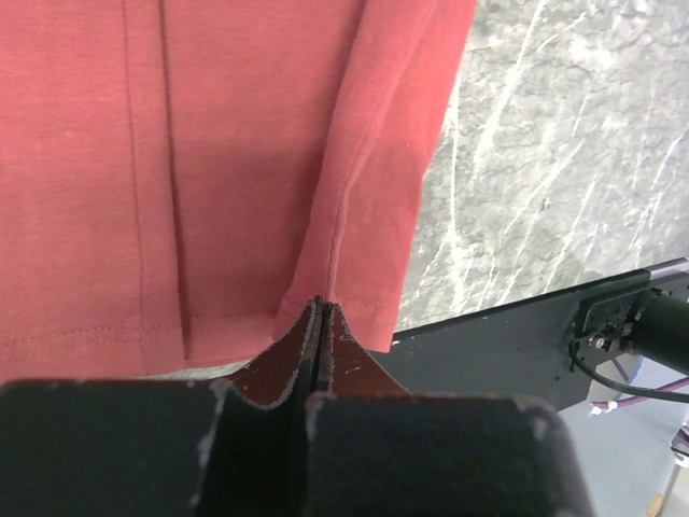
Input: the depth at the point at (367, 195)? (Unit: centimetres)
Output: Approx. 21.0 centimetres.
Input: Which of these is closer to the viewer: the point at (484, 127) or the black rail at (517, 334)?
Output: The point at (484, 127).
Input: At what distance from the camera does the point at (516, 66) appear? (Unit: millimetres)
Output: Approx. 245 millimetres.
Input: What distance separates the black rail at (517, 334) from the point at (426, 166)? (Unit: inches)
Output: Approx. 6.8 inches.
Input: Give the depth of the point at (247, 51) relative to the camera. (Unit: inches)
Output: Approx. 6.7 inches.
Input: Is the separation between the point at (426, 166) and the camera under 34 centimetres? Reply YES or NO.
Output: YES.
